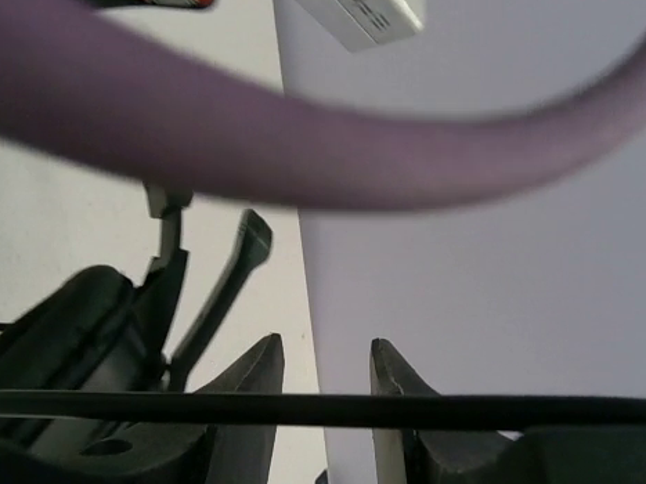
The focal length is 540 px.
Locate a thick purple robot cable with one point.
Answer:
(320,152)

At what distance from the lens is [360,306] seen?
0.68 meters

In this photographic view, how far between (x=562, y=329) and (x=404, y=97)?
30.4cm

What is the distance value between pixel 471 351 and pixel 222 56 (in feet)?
1.39

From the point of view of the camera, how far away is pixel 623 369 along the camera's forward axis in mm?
542

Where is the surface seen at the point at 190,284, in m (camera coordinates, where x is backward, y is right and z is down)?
(-0.523, -0.127, 0.041)

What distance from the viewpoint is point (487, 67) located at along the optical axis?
551 millimetres

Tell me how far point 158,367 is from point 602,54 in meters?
0.48

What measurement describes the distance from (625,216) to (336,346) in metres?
0.38

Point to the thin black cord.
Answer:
(320, 408)

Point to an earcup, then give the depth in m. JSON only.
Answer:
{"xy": [58, 339], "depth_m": 0.179}

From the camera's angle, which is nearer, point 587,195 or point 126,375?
point 126,375

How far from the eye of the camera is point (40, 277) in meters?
0.40

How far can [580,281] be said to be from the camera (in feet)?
1.79

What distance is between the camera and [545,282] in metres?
0.56

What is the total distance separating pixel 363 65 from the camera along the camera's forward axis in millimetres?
616

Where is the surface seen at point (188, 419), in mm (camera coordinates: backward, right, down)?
(-84, -21, 28)

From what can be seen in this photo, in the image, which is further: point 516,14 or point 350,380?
point 350,380

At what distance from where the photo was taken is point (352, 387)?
0.71 meters

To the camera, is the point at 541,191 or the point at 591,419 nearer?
the point at 591,419
